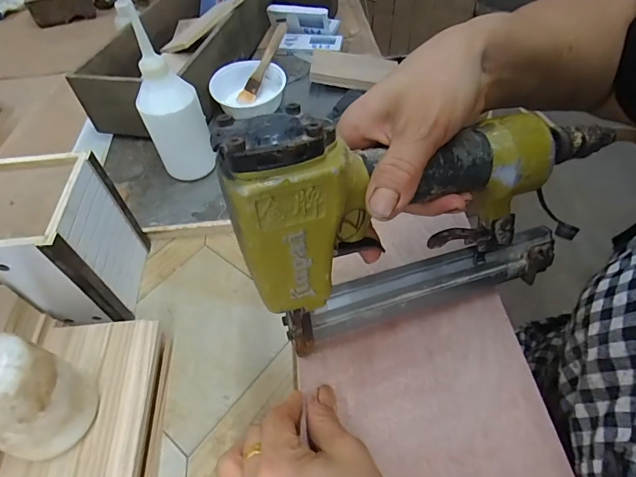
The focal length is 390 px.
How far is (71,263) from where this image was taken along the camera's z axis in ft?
1.046

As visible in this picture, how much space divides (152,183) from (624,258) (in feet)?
1.715

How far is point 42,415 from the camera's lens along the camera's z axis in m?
0.244

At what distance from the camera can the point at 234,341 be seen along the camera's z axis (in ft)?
1.274

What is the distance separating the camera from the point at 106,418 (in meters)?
0.294

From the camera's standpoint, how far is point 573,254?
1.227 meters

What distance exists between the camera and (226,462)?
0.232 meters

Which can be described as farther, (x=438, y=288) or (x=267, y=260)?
(x=438, y=288)

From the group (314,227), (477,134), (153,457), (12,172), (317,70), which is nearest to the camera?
(314,227)

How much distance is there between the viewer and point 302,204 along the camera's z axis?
0.607 feet

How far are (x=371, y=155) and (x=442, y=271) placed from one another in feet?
0.375

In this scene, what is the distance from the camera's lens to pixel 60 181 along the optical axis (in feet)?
1.116

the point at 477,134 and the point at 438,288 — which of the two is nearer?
the point at 477,134

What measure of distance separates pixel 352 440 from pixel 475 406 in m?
0.097

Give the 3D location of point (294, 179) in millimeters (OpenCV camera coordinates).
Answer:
(-11, -27, 176)

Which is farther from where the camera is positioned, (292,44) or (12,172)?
(292,44)

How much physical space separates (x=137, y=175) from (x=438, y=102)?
1.565 feet

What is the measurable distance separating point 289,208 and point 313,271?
44mm

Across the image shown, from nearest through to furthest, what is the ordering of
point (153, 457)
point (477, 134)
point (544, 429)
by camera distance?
point (477, 134), point (544, 429), point (153, 457)

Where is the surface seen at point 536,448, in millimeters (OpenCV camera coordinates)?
(139, 133, 246)

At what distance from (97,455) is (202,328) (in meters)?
0.142

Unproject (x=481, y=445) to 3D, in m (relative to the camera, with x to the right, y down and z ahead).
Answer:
(0.105, 0.133, 0.248)

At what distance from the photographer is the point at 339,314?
26.4 cm
